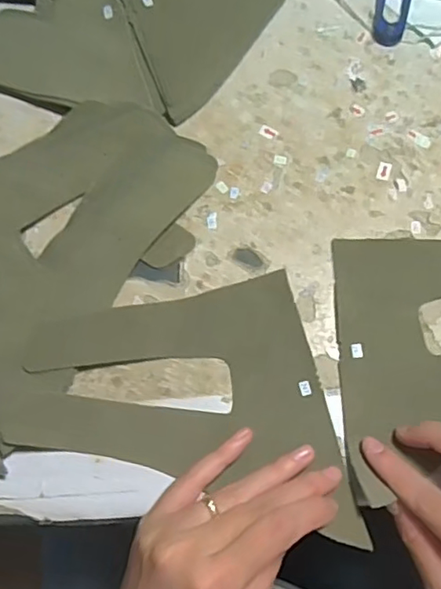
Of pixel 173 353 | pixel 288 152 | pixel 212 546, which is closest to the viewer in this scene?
pixel 212 546

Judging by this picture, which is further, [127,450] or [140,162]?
[140,162]

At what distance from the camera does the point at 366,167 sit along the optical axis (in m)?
0.350

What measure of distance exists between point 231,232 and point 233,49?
125 mm

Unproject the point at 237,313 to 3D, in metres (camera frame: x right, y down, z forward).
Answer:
(0.010, 0.011, 0.323)

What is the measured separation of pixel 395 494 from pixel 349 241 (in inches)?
5.62

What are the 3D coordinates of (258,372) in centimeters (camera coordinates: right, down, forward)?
(2.1, 4.3, 31.5)

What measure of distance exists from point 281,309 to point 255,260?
0.034 metres

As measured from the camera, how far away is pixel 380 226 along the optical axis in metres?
0.340

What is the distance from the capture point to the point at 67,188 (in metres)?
0.338

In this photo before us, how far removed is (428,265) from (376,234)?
1.36 inches

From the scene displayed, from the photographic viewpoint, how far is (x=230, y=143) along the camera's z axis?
0.359 m

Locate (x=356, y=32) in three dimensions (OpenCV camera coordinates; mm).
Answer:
(88, -168, 379)

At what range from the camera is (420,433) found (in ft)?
0.920

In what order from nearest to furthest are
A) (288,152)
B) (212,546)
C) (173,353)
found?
(212,546)
(173,353)
(288,152)

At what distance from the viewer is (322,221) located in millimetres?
342

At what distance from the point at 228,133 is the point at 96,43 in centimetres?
9.9

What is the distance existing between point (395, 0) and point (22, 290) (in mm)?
297

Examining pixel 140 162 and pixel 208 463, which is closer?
pixel 208 463

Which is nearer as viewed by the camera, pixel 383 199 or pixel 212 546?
pixel 212 546

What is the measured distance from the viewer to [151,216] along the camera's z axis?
0.339 m

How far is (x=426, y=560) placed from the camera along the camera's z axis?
0.270 metres

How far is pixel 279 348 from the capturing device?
12.51 inches
